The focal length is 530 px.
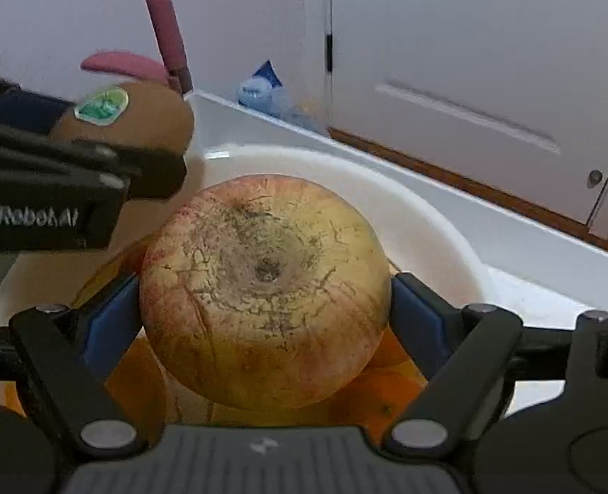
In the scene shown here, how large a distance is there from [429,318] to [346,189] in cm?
13.4

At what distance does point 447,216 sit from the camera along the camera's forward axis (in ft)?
0.753

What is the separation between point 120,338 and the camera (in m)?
0.116

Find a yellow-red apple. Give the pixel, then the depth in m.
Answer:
(266, 291), 0.116 m

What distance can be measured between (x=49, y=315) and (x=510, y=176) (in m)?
1.298

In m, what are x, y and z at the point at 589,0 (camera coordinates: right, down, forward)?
(0.565, -0.445, 0.832)

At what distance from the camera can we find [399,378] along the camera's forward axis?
170 mm

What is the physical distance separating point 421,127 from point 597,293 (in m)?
1.140

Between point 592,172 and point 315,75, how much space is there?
0.749 m

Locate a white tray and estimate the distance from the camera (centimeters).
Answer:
[539,245], 21.6 centimeters

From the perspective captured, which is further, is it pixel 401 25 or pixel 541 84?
pixel 401 25

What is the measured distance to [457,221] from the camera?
0.229 m

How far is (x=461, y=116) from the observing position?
120.5 centimetres

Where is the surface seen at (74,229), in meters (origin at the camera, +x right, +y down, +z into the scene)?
(-0.055, -0.003, 0.118)

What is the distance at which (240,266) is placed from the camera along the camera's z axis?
0.119m

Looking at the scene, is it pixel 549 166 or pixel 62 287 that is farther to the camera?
pixel 549 166

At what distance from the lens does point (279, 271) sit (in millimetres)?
119

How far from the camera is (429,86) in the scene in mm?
1194

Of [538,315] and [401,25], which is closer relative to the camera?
[538,315]
